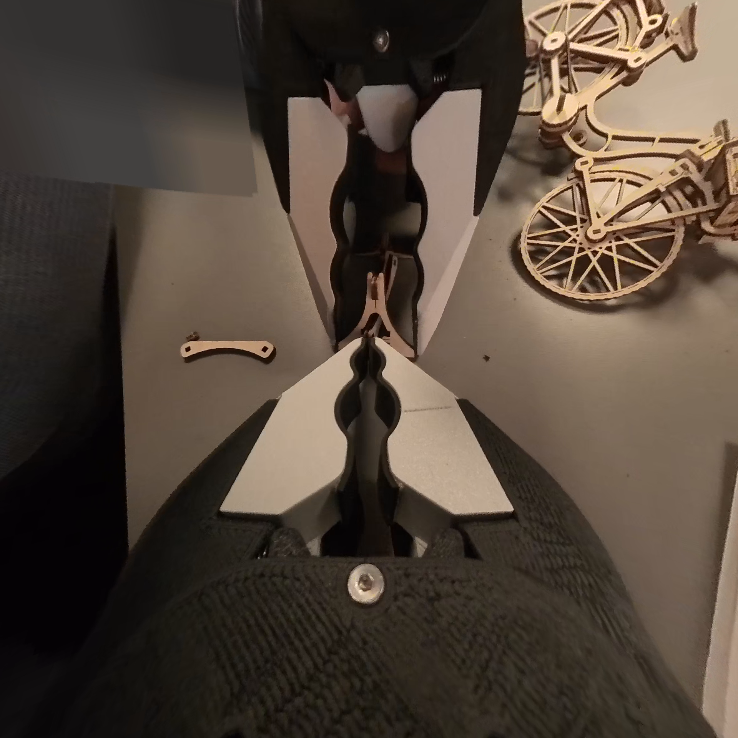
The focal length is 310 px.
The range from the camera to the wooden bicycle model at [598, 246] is 5.9 inches.
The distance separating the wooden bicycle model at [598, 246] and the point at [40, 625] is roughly 15.4 inches.
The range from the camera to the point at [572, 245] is 6.0 inches.
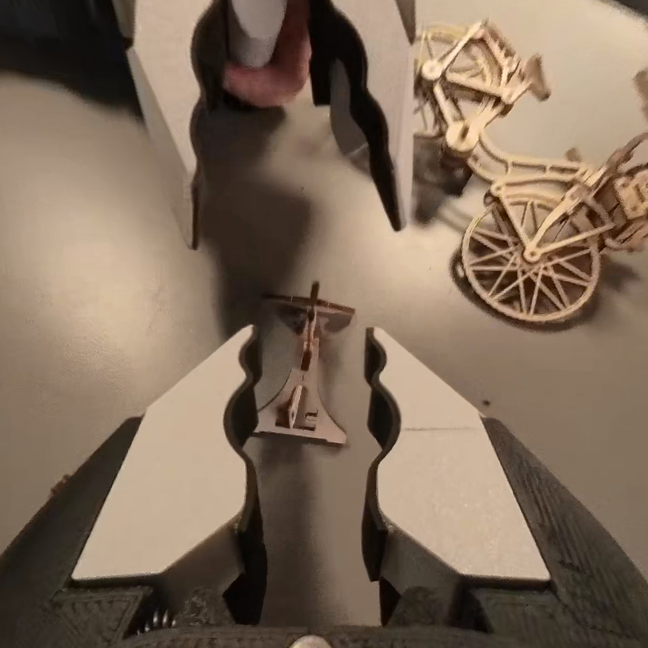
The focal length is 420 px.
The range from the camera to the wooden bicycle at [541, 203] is 8.7 inches.
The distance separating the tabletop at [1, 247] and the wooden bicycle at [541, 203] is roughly 9.9 inches.
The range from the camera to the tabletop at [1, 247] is 7.2 inches.
